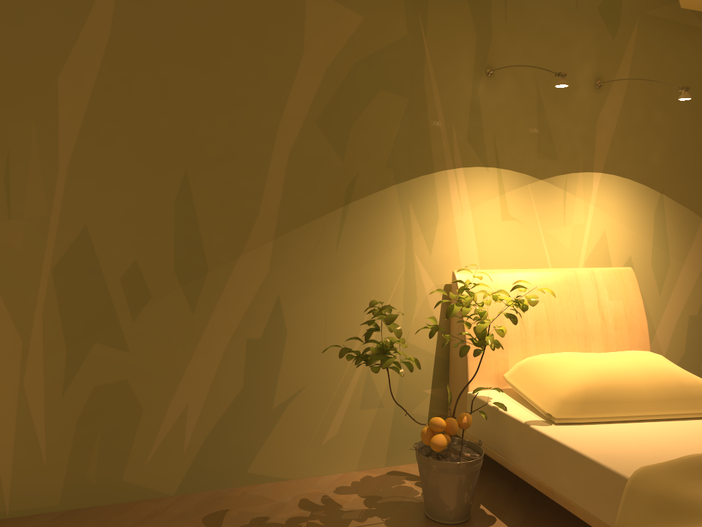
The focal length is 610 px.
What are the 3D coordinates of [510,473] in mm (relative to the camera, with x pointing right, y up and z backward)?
(710, -932, -2706)

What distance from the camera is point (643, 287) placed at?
318 cm

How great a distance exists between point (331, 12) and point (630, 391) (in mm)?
1905

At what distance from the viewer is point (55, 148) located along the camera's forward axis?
7.22 ft

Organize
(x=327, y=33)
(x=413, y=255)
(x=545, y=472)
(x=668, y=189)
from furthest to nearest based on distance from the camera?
(x=668, y=189), (x=413, y=255), (x=327, y=33), (x=545, y=472)

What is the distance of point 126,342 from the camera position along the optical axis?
7.65 feet

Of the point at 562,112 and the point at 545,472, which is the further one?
the point at 562,112

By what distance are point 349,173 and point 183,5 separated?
2.99ft

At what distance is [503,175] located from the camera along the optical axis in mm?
2838

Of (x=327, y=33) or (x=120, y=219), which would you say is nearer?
(x=120, y=219)

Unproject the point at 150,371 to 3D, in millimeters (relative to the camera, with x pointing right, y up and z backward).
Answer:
(-782, -421, -2370)

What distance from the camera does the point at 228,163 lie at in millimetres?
2410

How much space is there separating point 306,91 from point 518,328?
1.39 meters

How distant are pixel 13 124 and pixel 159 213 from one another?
1.90 feet

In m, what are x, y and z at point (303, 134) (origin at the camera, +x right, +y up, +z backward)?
(-0.20, 0.53, -2.50)

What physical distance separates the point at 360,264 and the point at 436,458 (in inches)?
33.8

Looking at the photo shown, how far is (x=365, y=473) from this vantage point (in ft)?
8.81

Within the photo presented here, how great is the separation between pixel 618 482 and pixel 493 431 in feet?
2.16

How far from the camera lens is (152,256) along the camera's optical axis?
2339 millimetres

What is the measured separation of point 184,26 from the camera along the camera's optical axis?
7.60 ft

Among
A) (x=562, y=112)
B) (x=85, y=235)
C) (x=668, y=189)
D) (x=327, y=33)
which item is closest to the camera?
(x=85, y=235)

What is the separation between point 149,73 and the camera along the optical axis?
2286 millimetres
